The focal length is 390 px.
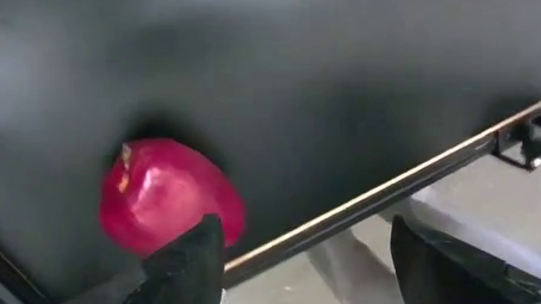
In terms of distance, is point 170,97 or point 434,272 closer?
point 434,272

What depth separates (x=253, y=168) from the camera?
281mm

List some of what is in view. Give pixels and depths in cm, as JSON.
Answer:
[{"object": "red fruit", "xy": [170, 194], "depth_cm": 20.6}]

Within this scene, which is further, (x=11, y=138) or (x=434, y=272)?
(x=11, y=138)

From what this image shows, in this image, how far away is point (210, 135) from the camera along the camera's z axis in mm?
261

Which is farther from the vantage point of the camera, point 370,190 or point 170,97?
point 370,190

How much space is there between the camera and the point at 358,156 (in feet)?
0.995

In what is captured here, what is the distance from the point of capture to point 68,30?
0.696 feet

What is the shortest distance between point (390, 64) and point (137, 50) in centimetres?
17.2

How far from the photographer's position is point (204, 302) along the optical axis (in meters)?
0.084

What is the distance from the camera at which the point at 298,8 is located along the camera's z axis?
0.799 ft

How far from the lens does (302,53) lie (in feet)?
0.841

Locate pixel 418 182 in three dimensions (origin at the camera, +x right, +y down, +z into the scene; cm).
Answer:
(12.8, 2.7, 33.0)

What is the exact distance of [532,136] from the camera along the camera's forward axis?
1.058ft

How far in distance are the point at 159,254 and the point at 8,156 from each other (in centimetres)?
20.0

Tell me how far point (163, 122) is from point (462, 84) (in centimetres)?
23.1

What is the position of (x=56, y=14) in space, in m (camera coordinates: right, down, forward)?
(-0.114, -0.073, 0.208)

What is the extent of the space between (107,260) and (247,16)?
19.5 cm
